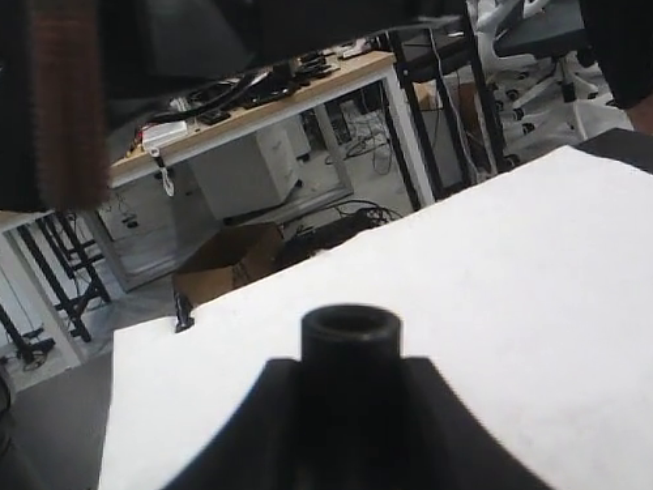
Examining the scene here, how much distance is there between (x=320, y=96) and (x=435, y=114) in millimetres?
793

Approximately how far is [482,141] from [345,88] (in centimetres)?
97.0

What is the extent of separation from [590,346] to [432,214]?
321 millimetres

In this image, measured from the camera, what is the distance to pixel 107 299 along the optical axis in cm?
294.5

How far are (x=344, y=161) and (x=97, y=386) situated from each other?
282.5 centimetres

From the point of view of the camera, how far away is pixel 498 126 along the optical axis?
237.5 centimetres

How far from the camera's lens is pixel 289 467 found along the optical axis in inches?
3.92

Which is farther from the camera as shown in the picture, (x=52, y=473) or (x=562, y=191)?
(x=562, y=191)

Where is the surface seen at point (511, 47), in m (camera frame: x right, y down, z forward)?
(0.709, -0.757, 2.427)

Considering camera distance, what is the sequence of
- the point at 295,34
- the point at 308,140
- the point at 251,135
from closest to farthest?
the point at 295,34 < the point at 251,135 < the point at 308,140

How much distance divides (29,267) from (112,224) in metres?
1.857

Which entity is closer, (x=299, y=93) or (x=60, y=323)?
(x=299, y=93)

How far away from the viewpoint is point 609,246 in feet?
1.867

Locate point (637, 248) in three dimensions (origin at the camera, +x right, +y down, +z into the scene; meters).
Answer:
(0.270, 0.003, 0.550)

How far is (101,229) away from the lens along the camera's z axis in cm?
322.8

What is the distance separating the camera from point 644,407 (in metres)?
0.399

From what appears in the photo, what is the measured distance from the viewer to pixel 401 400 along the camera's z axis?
108 millimetres

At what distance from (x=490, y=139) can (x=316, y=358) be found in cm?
239.6

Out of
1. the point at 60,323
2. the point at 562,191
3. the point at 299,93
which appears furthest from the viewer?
the point at 60,323

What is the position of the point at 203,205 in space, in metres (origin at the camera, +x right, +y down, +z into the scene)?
(-0.690, -0.220, 3.607)

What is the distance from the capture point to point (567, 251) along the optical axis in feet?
1.919

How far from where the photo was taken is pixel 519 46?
2.408 meters

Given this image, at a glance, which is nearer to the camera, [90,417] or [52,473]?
[52,473]
